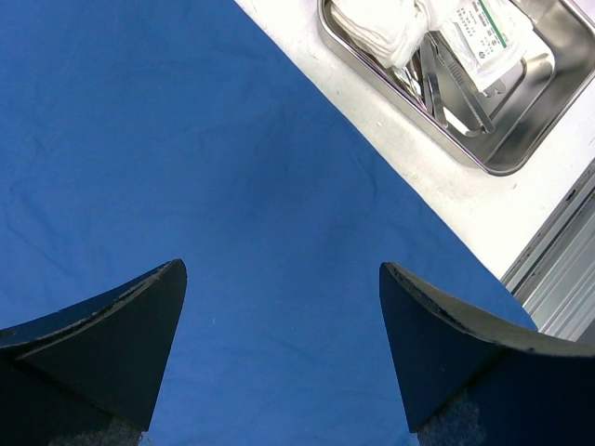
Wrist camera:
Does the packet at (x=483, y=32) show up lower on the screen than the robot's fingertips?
No.
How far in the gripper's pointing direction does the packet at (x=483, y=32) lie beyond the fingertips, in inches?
The packet at (x=483, y=32) lies ahead of the gripper tips, along the gripper axis, by 11.0 inches.
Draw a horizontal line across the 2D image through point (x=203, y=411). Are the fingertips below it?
No.
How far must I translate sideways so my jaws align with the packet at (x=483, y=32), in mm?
Measured sideways from the fingers, the position of the packet at (x=483, y=32) is 178 millimetres right.
